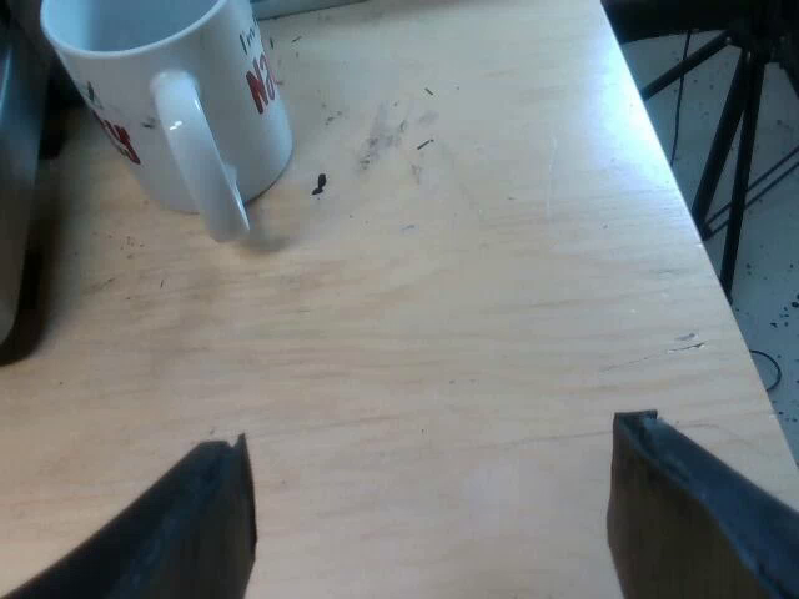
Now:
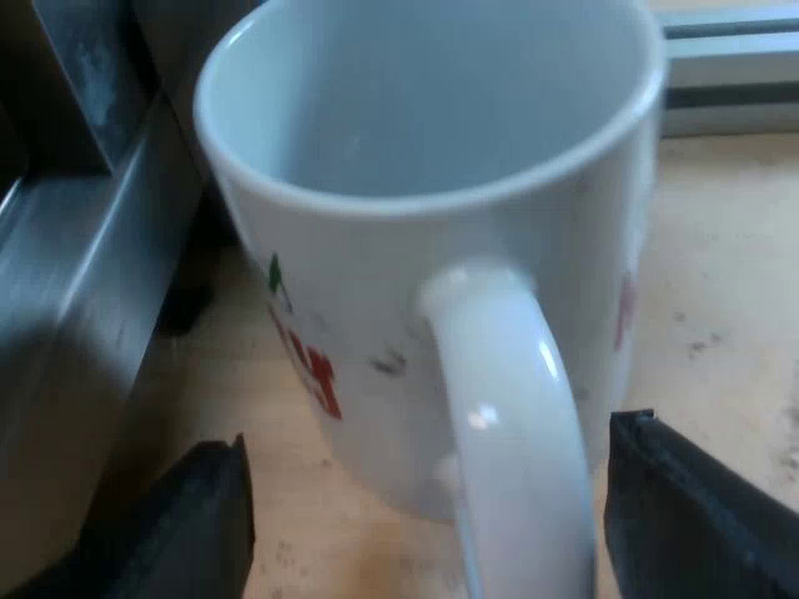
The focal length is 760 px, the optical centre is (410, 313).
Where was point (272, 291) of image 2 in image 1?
[92, 100]
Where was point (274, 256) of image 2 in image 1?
[88, 82]
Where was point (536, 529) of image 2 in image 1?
[196, 155]
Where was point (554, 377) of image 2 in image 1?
[198, 109]
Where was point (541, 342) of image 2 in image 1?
[193, 97]
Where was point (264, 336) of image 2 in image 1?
[102, 150]
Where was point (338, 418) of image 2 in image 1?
[139, 163]
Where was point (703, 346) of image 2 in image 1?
[333, 118]
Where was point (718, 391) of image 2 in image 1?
[338, 137]
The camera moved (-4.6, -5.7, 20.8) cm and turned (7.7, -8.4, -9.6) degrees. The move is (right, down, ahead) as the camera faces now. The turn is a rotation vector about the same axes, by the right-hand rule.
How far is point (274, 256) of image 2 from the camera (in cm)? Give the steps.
Match in image 1: (88, 82)
Lens distortion: small
Without the rotation = (88, 82) rotated by (-7.7, 8.4, 9.6) degrees = (251, 160)
Disparity in y = 160 - 256 = -96 px
Pixels from centre = 160 - 313 = -153 px
Depth = (focal length * move down - pixels from centre * move ahead) / disparity = (760 * (-5.7) - (-153) * 20.8) / (-96) = (-4332 - (-3182.4)) / (-96) = -1149.6 / (-96) = 12.0 cm
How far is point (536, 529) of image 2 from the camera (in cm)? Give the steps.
Match in image 1: (196, 155)
Lens distortion: small
Without the rotation = (196, 155) rotated by (-7.7, 8.4, 9.6) degrees = (334, 239)
Disparity in y = 239 - 529 = -290 px
Pixels from centre = 239 - 313 = -74 px
Depth = (focal length * move down - pixels from centre * move ahead) / disparity = (760 * (-5.7) - (-74) * 20.8) / (-290) = (-4332 - (-1539.2)) / (-290) = -2792.8 / (-290) = 9.6 cm
